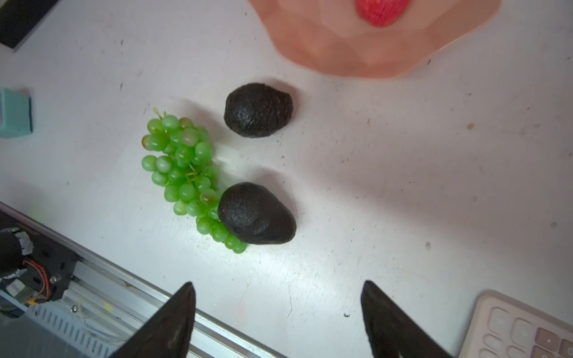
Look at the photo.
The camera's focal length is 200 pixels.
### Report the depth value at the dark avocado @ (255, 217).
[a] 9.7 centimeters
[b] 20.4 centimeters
b

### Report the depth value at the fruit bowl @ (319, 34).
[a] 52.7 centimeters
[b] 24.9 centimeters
b

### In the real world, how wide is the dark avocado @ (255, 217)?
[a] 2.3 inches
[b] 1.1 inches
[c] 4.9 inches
a

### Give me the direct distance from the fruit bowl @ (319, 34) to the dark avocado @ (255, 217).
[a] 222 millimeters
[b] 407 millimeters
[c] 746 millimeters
a

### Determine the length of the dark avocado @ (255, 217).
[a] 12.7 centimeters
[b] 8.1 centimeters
b

